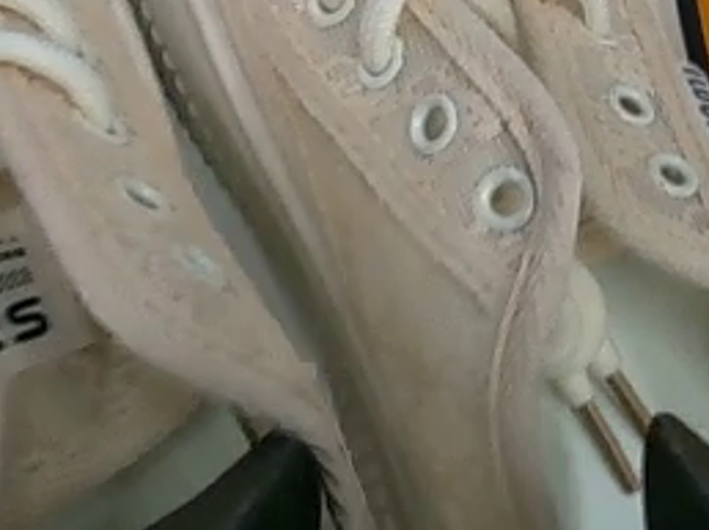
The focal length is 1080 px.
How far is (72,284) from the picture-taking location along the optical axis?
5.24 inches

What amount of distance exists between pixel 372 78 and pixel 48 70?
0.146 ft

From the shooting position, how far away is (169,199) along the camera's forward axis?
14.6 cm

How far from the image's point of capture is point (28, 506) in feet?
0.458

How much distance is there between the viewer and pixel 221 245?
148mm

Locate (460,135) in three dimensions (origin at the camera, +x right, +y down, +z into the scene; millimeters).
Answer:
(15, -18, 153)

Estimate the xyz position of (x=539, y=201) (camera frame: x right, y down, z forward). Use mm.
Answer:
(25, -8, 143)

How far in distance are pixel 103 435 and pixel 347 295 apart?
4.1 centimetres

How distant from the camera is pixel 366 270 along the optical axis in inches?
6.25

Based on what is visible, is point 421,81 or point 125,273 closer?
point 125,273

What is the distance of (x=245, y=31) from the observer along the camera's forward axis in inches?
6.60

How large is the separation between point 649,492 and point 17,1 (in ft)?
0.352

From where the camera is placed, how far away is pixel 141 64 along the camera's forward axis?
0.161 m

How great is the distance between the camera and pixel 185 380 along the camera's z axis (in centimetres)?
13.5

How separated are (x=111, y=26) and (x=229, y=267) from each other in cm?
4.2

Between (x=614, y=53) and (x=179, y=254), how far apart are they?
3.22 inches

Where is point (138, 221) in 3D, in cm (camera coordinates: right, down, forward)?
(-2.6, -0.5, 14.0)

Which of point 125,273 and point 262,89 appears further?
point 262,89

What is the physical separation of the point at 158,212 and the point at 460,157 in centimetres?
4.1

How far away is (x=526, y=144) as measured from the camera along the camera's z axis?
147 millimetres
